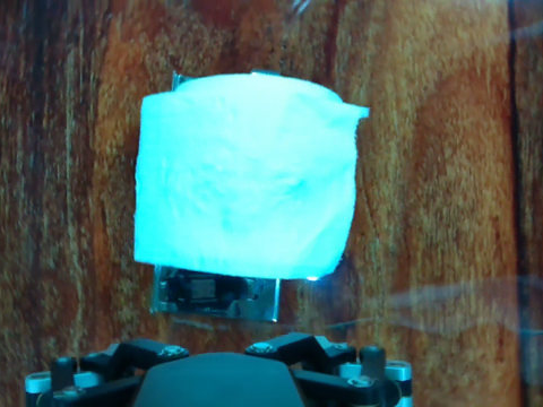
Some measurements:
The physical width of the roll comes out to 0.140 m.
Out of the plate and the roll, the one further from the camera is the plate.
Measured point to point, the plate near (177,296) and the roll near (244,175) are 0.141 m apart.
